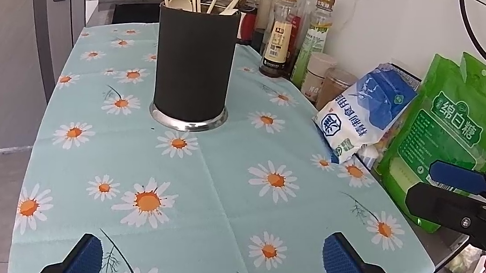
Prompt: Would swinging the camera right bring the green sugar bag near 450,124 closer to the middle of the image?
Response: yes

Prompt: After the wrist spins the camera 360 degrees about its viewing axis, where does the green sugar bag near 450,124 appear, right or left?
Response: right

